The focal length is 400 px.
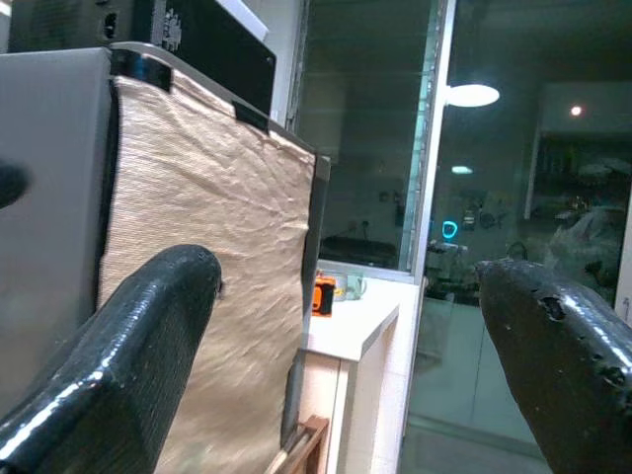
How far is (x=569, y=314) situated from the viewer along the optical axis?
6.8cm

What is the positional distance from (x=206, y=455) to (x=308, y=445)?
32.1 cm

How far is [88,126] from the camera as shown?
0.826 ft

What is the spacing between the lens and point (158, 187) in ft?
0.94

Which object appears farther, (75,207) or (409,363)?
(409,363)

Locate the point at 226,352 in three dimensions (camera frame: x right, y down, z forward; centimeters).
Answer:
(-8.4, 11.4, 37.6)

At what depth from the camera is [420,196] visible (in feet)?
4.06

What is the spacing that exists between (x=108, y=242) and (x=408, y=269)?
3.477 ft

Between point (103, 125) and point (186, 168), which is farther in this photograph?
point (186, 168)

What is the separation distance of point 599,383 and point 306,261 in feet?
1.65

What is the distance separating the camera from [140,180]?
275mm

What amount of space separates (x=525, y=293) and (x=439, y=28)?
1410 mm

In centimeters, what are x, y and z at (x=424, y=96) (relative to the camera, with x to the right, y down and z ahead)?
(34.6, -43.1, 127.3)

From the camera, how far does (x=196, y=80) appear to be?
12.40 inches

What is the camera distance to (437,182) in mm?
1261

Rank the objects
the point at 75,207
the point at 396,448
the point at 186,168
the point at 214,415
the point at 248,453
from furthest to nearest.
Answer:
the point at 396,448
the point at 248,453
the point at 214,415
the point at 186,168
the point at 75,207

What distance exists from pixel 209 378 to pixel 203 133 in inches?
8.36

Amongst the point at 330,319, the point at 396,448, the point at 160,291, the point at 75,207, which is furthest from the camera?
the point at 396,448

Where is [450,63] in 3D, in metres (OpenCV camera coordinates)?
(0.433, -0.538, 1.278)

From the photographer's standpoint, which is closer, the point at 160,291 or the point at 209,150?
the point at 160,291

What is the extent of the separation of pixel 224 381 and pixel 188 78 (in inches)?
10.58

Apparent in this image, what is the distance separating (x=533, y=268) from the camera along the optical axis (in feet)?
0.27

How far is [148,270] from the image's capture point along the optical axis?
0.253ft
